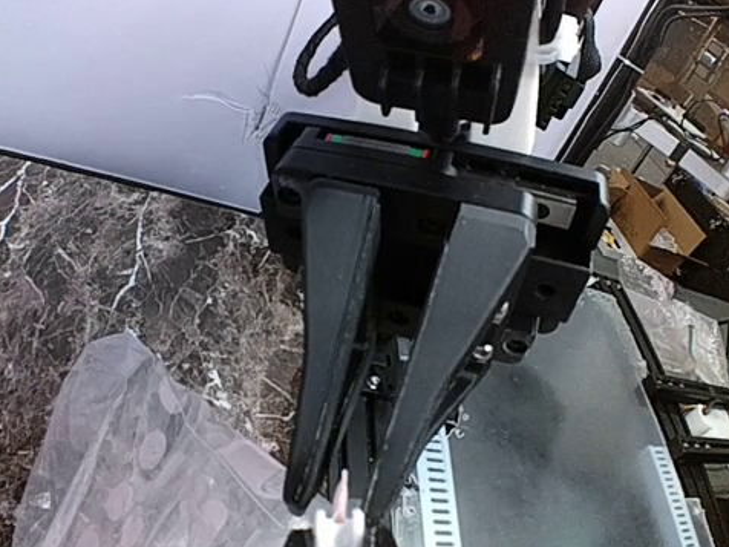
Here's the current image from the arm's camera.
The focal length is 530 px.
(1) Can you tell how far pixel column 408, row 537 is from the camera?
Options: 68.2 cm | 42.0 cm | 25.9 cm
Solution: 42.0 cm
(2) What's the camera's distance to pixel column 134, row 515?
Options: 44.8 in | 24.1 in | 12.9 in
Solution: 12.9 in
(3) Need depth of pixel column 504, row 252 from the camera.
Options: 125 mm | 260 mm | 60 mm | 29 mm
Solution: 125 mm
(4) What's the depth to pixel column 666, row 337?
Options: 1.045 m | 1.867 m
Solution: 1.045 m
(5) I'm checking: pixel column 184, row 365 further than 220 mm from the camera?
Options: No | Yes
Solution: Yes
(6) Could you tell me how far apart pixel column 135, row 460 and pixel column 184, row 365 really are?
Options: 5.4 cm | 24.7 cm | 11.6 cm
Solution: 11.6 cm
